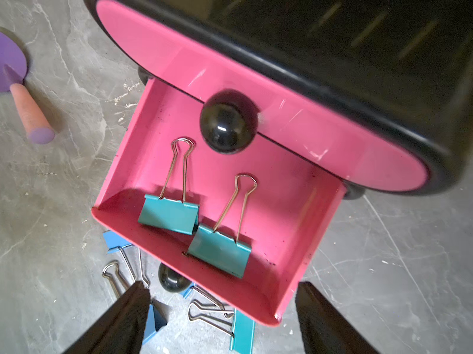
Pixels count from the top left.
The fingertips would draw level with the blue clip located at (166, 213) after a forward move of 8.2 cm.
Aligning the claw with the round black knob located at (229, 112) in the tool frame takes 0.4 cm right and 7.2 cm up.
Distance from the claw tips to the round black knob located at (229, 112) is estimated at 7.9 cm.
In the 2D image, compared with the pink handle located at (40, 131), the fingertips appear lower.
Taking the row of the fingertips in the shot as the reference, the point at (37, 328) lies below it.
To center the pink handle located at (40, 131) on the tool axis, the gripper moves 22.2 cm left and 2.7 cm up.
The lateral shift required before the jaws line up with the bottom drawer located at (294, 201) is 6.5 cm right.
